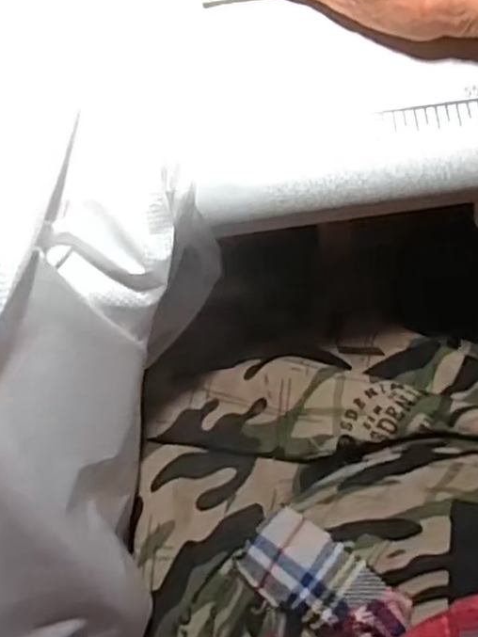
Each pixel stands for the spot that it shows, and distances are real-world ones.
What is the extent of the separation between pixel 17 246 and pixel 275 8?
0.524 feet

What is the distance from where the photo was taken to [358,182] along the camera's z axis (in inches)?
11.78

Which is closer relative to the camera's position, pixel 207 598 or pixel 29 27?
pixel 29 27

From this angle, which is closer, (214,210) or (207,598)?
(214,210)

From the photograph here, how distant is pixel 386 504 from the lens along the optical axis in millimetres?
390

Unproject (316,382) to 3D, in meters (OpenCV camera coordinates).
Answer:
(0.055, 0.040, 0.477)

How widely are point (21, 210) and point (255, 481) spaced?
0.275 m

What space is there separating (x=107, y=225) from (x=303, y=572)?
209 millimetres

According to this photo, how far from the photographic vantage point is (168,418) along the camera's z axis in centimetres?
47.5

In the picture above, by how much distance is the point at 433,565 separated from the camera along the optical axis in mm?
343

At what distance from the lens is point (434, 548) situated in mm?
350

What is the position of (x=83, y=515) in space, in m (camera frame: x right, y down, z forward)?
(-0.075, 0.092, 0.372)

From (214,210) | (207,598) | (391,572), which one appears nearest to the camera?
(214,210)

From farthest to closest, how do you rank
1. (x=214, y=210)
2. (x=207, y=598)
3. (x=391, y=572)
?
(x=207, y=598) > (x=391, y=572) > (x=214, y=210)

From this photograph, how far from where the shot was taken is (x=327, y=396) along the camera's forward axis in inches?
18.41

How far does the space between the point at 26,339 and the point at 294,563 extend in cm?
19.1

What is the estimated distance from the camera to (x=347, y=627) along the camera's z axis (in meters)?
0.324

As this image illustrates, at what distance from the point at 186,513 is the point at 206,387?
0.255ft

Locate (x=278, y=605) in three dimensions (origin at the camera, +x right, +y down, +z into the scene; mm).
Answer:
(23, 139, 376)

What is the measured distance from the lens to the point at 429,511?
36.9 cm

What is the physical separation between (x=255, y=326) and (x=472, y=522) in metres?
0.209

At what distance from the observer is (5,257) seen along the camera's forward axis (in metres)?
0.262
